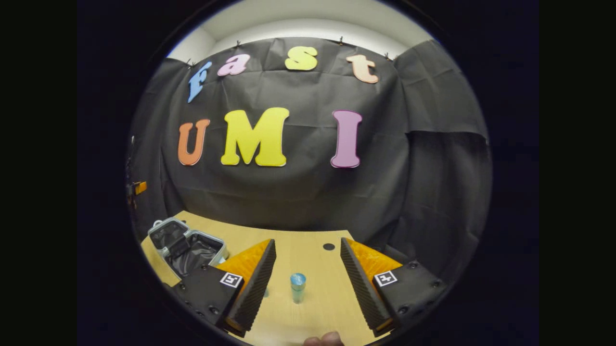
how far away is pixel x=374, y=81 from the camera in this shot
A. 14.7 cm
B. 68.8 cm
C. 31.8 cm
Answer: B
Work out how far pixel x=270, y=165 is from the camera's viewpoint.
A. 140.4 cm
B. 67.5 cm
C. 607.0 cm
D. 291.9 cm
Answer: B
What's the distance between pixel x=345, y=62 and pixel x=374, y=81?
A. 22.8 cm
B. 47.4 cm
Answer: A
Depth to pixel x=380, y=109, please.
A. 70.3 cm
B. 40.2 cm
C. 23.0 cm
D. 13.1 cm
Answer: A
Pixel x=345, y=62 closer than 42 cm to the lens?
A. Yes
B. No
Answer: B
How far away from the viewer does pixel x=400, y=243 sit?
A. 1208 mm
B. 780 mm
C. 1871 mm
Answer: B
